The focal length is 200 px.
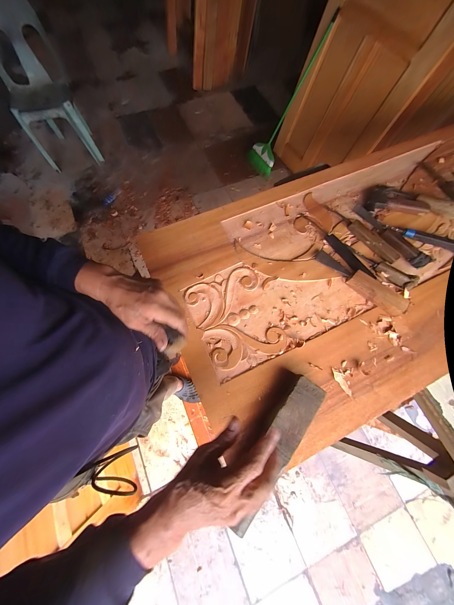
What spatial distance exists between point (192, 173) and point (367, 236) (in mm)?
1740

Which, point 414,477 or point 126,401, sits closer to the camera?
point 126,401

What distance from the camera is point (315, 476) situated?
3.588ft

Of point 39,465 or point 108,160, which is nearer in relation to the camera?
point 39,465

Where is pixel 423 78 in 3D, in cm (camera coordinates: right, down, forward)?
(94.0, -106.9, 95.6)

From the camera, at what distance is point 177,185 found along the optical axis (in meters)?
1.72

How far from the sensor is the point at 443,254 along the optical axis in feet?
1.67

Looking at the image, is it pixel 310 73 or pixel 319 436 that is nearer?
pixel 319 436

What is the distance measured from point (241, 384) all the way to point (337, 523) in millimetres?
1244

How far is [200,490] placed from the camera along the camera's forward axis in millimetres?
236

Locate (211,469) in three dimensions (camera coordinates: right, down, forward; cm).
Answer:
(-2.0, 21.0, 25.2)

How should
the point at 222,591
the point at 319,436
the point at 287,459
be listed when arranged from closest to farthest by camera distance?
the point at 287,459 < the point at 319,436 < the point at 222,591

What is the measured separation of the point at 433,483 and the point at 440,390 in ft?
0.93

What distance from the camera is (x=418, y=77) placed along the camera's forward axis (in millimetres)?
973

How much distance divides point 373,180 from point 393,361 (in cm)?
51.0

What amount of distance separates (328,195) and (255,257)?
29.2cm

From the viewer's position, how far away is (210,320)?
0.45m

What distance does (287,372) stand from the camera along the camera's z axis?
41.7 centimetres

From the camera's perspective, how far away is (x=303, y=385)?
37.1 centimetres

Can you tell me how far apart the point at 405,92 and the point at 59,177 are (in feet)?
7.87

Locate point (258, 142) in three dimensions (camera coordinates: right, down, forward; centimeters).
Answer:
(26.3, -135.0, 168.6)

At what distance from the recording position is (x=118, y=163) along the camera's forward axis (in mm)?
1707

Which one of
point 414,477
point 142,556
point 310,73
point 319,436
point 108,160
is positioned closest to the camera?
point 142,556
